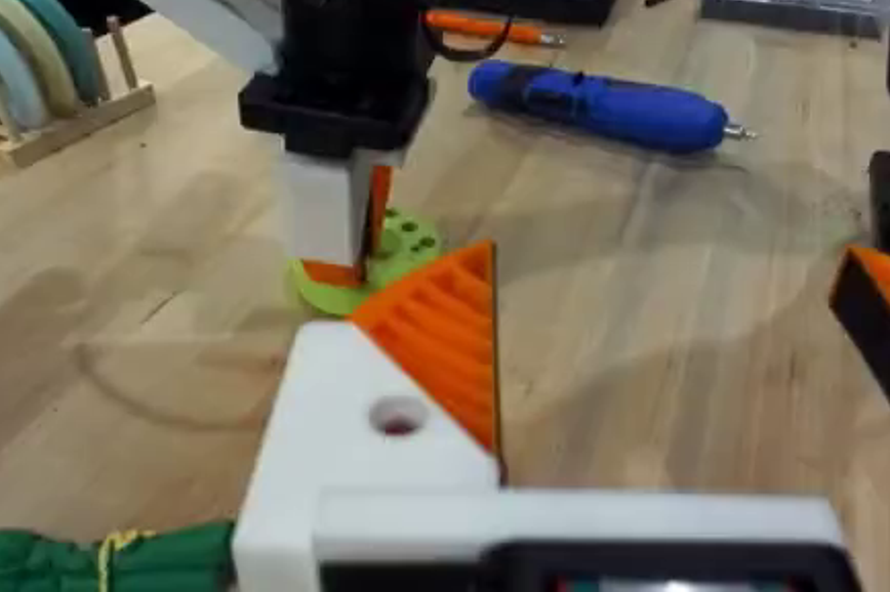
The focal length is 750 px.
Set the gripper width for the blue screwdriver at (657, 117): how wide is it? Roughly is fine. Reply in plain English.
Measured across, the blue screwdriver at (657, 117) comes to 4 cm.

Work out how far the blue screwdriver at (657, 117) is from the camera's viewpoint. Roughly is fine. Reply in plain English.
The distance between the lens and the blue screwdriver at (657, 117) is 55 cm.

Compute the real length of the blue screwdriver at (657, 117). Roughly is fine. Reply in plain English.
The real-world length of the blue screwdriver at (657, 117) comes to approximately 23 cm.

